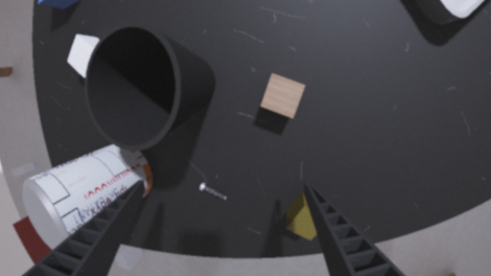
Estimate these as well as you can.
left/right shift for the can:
Left: 4.1 inches.
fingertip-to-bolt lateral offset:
Left: 0.5 inches.
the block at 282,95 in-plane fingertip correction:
Right: 1.6 inches, then up: 1.9 inches.
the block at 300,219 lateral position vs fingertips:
Right: 2.3 inches.
